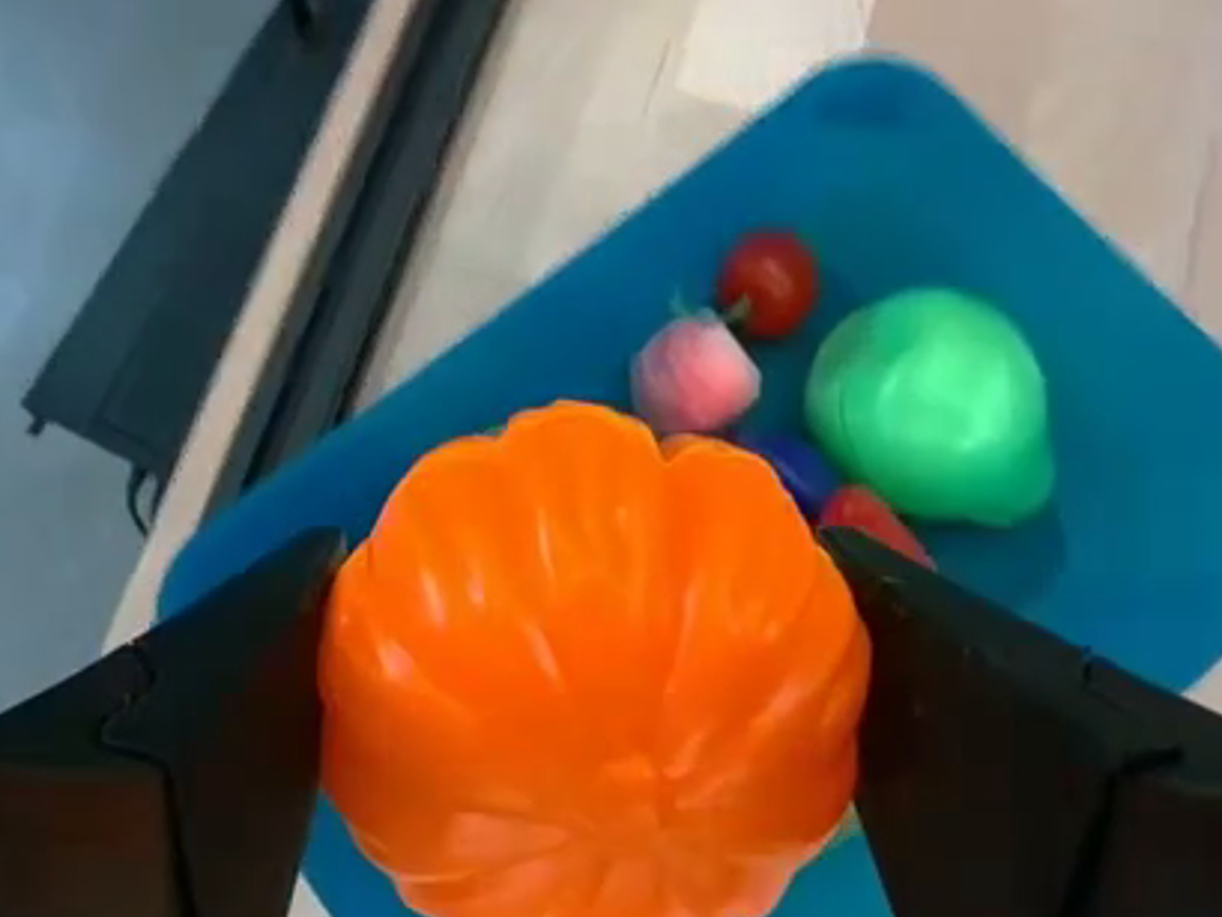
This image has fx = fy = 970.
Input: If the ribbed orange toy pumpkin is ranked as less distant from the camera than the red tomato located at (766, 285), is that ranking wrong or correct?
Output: Correct
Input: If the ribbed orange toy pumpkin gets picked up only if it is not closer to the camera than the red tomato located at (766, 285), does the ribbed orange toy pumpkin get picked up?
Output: No
